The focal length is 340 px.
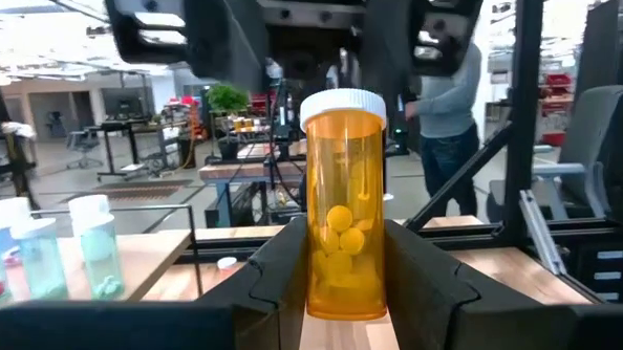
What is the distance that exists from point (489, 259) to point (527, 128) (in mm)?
238

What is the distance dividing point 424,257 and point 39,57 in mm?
5797

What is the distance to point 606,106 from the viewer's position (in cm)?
144.2

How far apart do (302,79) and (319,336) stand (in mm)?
354

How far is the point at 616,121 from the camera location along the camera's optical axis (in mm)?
1418

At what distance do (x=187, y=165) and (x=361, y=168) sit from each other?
5174mm

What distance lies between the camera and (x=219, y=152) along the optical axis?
196.8cm

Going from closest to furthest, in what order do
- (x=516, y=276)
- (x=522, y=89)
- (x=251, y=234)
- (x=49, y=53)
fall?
(x=516, y=276)
(x=522, y=89)
(x=251, y=234)
(x=49, y=53)

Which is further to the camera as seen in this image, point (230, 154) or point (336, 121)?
point (230, 154)

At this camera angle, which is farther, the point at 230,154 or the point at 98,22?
the point at 98,22

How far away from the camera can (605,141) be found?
1.417 meters

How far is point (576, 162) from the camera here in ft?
4.897

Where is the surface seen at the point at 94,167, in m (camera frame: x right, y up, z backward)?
(-3.099, 0.112, -4.889)

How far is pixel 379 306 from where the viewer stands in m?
0.090

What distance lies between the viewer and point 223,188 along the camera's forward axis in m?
1.696

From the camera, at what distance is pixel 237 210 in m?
1.888

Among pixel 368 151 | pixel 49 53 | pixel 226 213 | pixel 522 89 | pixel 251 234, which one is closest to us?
pixel 368 151

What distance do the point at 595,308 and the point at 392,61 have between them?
0.104 metres

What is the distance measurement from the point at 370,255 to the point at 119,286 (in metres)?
0.262

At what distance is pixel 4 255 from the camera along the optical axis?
0.289 meters

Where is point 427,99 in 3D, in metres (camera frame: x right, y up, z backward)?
(0.577, 0.378, -1.678)

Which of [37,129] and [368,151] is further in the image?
[37,129]

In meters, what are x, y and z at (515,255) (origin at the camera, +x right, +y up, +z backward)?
(0.367, -0.144, -0.598)
